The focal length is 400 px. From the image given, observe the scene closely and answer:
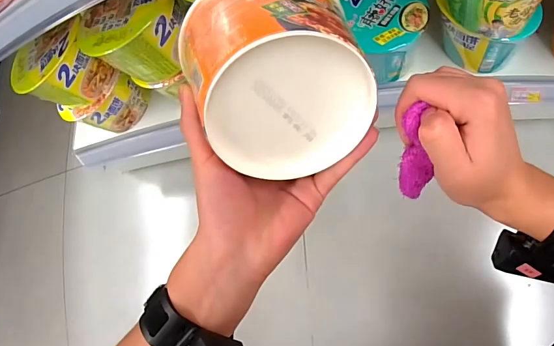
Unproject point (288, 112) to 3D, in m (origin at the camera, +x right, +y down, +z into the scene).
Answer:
(0.007, -0.039, 0.256)

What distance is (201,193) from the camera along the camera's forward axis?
268 mm

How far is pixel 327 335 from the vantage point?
63.0cm

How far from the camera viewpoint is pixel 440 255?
600mm

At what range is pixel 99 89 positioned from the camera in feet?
1.75

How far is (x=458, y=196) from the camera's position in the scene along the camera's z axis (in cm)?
24.6

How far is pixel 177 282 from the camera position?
27.3cm

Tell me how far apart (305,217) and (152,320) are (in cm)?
13.4

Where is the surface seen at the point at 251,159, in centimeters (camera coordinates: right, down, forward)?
(-1.7, -0.9, 26.6)

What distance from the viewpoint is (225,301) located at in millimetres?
264

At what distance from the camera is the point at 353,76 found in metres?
0.24

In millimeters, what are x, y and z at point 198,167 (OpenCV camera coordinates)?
(-54, -5, 274)

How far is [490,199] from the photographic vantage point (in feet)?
0.80

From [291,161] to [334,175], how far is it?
0.03 metres
